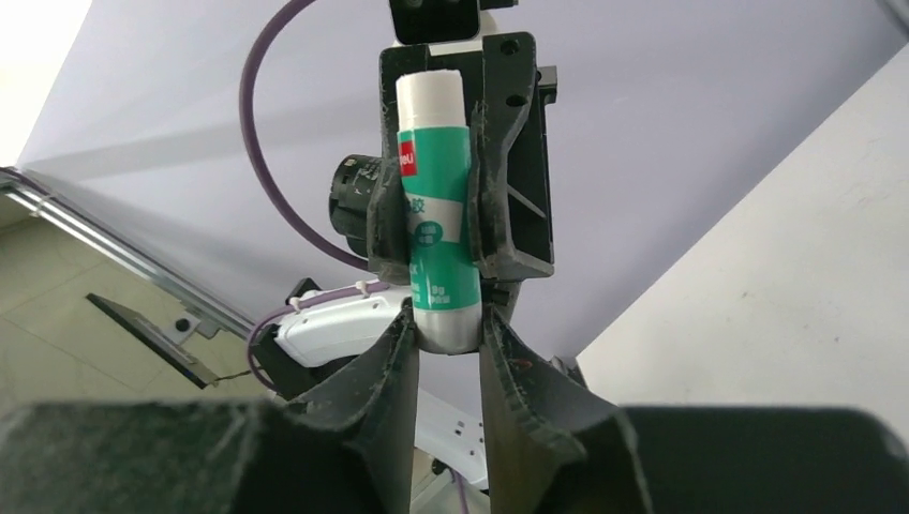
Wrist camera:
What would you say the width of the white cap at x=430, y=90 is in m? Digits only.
0.018
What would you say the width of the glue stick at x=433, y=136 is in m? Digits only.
0.015
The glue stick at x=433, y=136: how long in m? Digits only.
0.075
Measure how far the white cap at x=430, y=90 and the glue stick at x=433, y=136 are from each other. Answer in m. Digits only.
0.012
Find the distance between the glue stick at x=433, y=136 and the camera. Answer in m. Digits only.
0.119
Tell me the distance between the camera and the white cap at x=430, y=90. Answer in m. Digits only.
0.120
